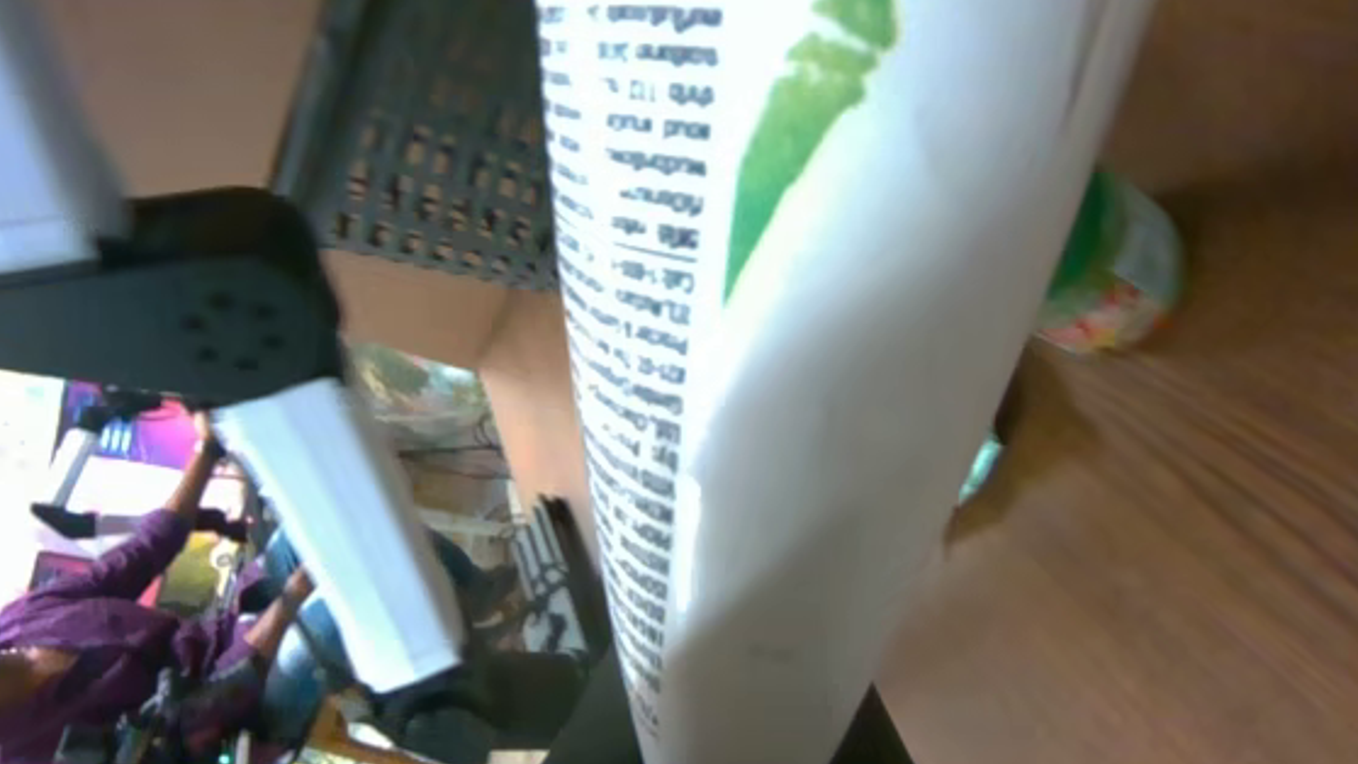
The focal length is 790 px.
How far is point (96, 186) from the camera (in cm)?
28.2
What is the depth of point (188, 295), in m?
0.292
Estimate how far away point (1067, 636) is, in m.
0.307
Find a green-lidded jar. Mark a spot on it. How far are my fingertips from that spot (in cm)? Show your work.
Where the fingertips would meet: pixel (716, 664), depth ≈ 9.5 cm
Green-lidded jar: pixel (1118, 281), depth ≈ 28.3 cm
Ahead = object depth - fingertip depth = 28.3 - 9.5 = 18.8 cm
Right of the fingertips ≈ 14.4 cm
Down from the fingertips ≈ -6.8 cm
Straight-line distance = √(ahead² + right² + down²) = √(18.8² + 14.4² + (-6.8)²) = 24.6 cm
